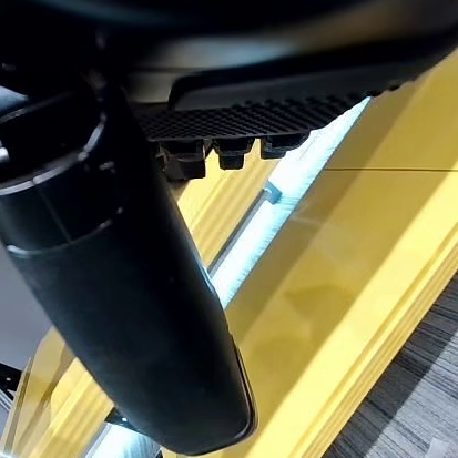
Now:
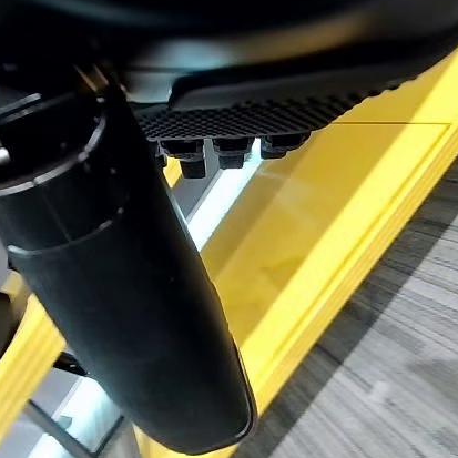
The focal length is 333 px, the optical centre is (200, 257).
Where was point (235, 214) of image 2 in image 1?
[270, 258]
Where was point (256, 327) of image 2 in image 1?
[295, 379]
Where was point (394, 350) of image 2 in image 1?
[450, 406]
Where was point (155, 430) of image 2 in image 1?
on the gripper
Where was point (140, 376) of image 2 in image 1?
on the gripper
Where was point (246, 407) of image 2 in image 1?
on the gripper
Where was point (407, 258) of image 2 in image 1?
out of view
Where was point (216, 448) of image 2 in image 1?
on the gripper
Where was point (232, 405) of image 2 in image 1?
on the gripper
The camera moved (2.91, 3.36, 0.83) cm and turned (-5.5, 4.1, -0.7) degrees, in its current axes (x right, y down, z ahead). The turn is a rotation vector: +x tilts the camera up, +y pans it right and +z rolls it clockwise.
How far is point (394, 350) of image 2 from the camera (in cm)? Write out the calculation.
In image 1: (450, 406)
Lens distortion: small
Without the rotation = (450, 406) rotated by (5.5, -4.1, 0.7) degrees = (405, 366)
Disparity in y = 366 - 350 = 16 px
Pixels from centre = 366 - 257 = 109 px
Depth = (focal length · move down - pixels from centre · move ahead) / disparity = (333 · 3.36 - 109 · 0.83) / 16 = (1118.88 - 90.47) / 16 = 1028.41 / 16 = 64.3 cm
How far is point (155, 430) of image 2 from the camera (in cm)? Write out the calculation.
In image 1: it moves with the camera, so can't triangulate
Depth ≈ 9.4 cm
